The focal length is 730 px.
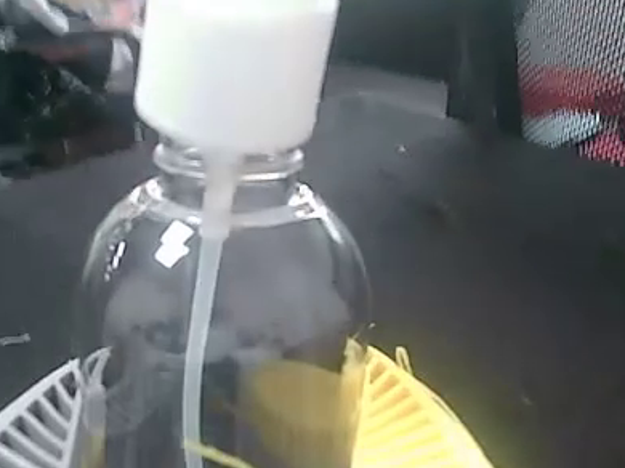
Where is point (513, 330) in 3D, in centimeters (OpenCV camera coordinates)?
(7.4, 3.6, 28.5)

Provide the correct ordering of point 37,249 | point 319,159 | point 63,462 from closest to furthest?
point 63,462 < point 37,249 < point 319,159

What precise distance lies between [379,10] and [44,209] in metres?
1.711

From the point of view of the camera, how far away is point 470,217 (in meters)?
0.376

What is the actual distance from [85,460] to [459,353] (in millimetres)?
189

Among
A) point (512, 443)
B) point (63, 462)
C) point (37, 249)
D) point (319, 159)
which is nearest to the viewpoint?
point (63, 462)

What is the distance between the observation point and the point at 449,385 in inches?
9.84

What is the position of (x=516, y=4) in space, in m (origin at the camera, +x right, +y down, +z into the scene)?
(0.118, -0.134, 0.447)

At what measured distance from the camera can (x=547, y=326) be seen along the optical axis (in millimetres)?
290

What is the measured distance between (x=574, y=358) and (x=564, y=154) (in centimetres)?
22.4

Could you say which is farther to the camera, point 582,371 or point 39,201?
point 39,201

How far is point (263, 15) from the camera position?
0.079m

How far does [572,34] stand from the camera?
438 millimetres

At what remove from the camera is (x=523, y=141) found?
1.590 feet

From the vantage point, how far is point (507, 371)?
0.261 m

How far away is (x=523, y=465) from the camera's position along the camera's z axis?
8.63 inches

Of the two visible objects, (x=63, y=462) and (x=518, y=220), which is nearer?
(x=63, y=462)

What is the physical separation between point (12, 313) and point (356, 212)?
0.178 meters

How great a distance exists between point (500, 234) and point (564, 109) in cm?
14.0

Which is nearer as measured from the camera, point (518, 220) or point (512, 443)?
point (512, 443)

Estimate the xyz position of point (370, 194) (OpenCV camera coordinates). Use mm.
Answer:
(31, -21, 395)

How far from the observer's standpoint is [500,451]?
224 mm

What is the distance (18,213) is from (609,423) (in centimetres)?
26.9
